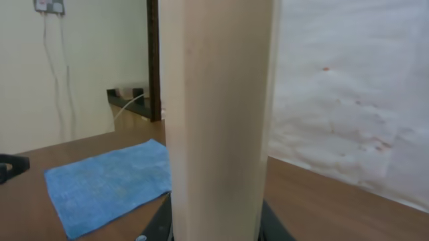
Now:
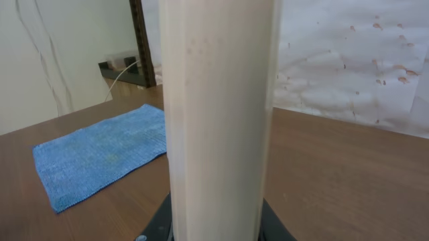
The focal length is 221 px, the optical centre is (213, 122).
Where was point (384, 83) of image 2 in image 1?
[364, 150]
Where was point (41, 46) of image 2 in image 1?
[58, 70]
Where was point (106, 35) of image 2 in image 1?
[119, 65]
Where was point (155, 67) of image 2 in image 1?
[162, 102]
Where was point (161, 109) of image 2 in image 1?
[165, 145]
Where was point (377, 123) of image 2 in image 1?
[359, 184]
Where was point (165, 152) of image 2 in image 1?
[169, 190]
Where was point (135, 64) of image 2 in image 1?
[142, 96]
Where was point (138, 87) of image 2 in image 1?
[142, 118]
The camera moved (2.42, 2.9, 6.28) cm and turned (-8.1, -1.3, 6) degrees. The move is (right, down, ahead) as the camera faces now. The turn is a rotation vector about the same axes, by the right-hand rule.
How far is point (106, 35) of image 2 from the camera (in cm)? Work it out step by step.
In image 1: (119, 65)
Lens distortion: small
With the camera's turn undone = (119, 65) rotated by (8.1, 1.3, -6) degrees = (114, 41)
Shift in x = 114 − 106 = 8 px, too small to triangulate
Estimated depth ≈ 154.7 cm
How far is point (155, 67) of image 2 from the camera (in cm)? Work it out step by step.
In image 1: (162, 102)
Lens distortion: small
With the camera's turn undone = (162, 102) rotated by (8.1, 1.3, -6) degrees = (163, 75)
Shift in x = 163 − 155 = 8 px, too small to triangulate
Estimated depth ≈ 96.6 cm
